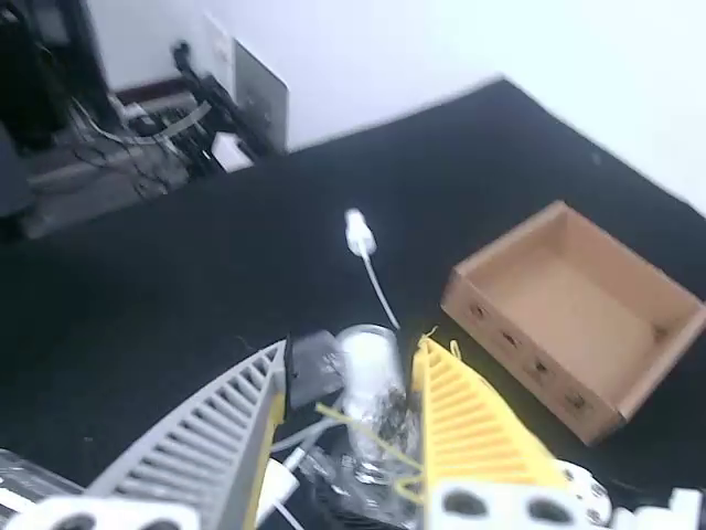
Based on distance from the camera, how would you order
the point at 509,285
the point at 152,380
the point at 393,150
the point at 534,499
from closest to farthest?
the point at 534,499 < the point at 152,380 < the point at 509,285 < the point at 393,150

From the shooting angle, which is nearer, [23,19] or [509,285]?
[509,285]

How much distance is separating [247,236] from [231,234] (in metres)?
0.016

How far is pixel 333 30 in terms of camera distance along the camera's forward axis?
1052 millimetres

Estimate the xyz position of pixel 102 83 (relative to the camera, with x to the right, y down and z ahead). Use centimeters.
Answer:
(-80.2, -59.0, 169.9)

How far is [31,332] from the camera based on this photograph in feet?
1.282

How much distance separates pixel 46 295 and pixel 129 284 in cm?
6.4

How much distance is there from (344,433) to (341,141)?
0.340 meters

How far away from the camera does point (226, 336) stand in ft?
1.330

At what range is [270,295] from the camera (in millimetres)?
435

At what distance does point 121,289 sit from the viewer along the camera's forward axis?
0.423 m

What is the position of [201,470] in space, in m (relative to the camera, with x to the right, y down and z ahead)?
(-0.023, 0.035, 0.083)

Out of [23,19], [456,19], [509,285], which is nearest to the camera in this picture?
[509,285]

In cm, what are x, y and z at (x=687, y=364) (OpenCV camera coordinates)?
(29.6, 9.1, 42.7)

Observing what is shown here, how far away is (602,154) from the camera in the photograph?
61.2cm

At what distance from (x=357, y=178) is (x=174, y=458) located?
0.476 m

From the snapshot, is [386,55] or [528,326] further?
[386,55]

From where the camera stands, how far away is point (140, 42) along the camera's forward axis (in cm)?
167.1

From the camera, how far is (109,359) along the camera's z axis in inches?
15.08

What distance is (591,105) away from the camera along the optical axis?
66.3cm

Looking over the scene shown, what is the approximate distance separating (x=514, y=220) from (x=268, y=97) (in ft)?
3.436

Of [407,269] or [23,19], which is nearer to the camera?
[407,269]

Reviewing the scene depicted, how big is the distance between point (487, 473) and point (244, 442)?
0.043 meters
